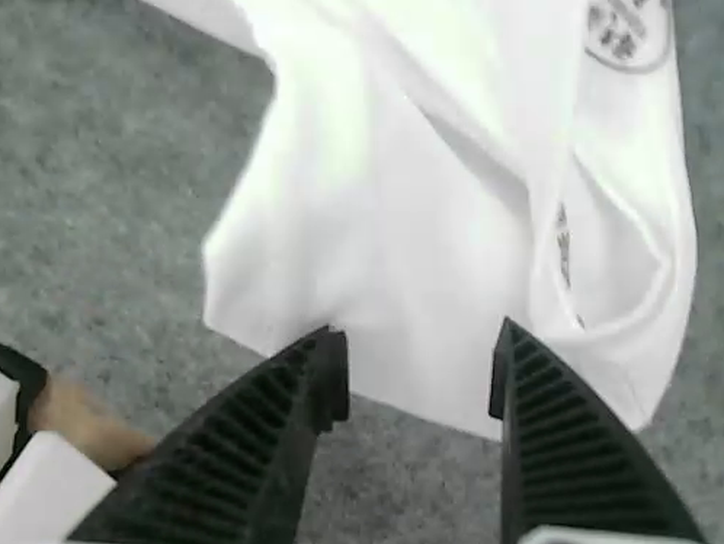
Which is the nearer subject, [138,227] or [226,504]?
[226,504]

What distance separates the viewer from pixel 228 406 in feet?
0.35

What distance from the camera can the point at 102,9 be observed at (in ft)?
0.46

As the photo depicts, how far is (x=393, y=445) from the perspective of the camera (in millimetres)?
192

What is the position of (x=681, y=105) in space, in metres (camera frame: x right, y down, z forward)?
(0.070, -0.037, 0.144)

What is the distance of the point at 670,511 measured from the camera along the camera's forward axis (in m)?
0.09

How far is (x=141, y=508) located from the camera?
3.45 inches

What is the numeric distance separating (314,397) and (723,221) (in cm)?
11.0

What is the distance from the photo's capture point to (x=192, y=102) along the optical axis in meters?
0.15

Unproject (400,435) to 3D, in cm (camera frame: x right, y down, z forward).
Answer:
(1.1, 4.7, 19.0)

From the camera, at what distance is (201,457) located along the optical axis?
0.10 meters

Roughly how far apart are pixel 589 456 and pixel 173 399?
126 millimetres

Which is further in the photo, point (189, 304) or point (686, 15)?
point (189, 304)

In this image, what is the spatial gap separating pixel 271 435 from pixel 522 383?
0.139 feet

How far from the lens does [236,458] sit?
9.7cm

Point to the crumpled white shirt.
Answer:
(473, 165)

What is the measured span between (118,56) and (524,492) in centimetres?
12.2

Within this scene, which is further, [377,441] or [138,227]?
[377,441]
